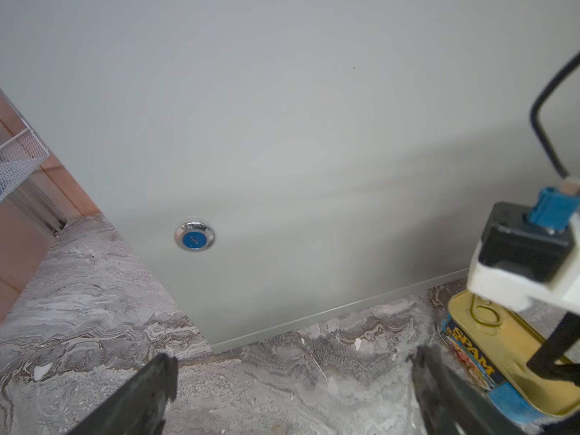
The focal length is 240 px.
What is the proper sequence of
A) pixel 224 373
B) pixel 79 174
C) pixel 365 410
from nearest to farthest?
1. pixel 79 174
2. pixel 365 410
3. pixel 224 373

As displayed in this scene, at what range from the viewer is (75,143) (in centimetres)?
12.1

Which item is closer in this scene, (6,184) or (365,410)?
(365,410)

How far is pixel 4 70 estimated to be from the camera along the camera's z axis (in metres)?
0.100

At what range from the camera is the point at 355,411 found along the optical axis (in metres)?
0.229

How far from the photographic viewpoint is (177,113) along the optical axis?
12.4 centimetres

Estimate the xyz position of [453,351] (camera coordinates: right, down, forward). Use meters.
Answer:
(0.168, 0.129, 0.247)

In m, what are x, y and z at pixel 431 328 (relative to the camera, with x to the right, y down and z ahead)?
(0.159, 0.117, 0.271)

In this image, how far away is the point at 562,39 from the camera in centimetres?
14.6

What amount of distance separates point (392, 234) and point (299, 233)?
0.297 ft

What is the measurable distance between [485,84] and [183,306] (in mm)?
272

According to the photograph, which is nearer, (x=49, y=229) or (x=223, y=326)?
(x=223, y=326)

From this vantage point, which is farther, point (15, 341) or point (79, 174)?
point (15, 341)

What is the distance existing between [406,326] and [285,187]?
22.2 centimetres

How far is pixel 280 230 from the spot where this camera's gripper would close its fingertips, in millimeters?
105

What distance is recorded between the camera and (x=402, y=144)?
16.5 cm

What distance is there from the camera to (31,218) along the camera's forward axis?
1.596 ft

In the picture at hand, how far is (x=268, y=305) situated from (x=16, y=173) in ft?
1.383

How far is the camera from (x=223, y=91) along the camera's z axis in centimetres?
12.3

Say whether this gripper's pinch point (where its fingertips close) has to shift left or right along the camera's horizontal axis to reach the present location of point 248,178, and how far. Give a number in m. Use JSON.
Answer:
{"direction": "left", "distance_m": 0.026}

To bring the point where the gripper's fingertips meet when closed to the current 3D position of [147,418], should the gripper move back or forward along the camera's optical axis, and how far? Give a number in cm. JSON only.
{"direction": "back", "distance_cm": 1.7}

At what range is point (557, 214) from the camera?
11.8cm

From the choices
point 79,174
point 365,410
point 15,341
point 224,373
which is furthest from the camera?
point 15,341

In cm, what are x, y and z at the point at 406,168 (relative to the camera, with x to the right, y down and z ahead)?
(8.5, -3.3, 17.9)

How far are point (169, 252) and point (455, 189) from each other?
233mm

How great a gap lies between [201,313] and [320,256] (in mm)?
124

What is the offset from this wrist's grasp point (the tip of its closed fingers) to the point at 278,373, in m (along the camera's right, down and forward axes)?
(-0.012, 0.105, 0.168)
